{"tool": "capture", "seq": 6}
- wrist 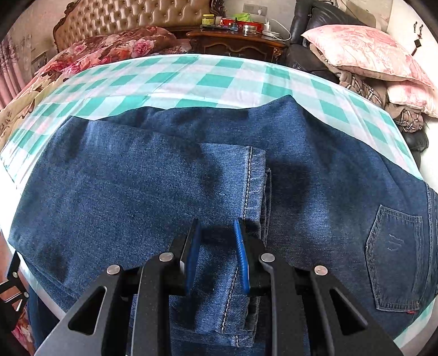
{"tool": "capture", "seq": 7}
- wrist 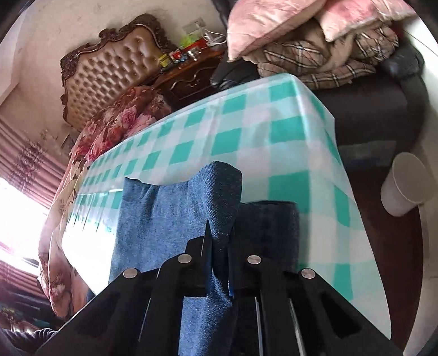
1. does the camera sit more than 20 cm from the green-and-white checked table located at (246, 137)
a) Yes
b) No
a) Yes
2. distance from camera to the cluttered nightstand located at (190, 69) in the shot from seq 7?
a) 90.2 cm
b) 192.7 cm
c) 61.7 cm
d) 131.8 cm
a) 90.2 cm
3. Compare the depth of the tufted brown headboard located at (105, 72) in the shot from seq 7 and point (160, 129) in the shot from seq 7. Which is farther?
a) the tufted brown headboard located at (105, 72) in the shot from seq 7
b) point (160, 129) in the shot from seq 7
a) the tufted brown headboard located at (105, 72) in the shot from seq 7
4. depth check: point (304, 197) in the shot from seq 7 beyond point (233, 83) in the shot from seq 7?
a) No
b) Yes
a) No
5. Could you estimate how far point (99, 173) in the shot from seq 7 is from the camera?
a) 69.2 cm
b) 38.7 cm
a) 69.2 cm
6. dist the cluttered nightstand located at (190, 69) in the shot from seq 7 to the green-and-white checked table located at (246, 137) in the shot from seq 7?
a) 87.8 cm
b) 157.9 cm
a) 87.8 cm
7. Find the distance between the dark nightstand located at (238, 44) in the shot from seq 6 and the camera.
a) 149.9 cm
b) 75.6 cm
b) 75.6 cm
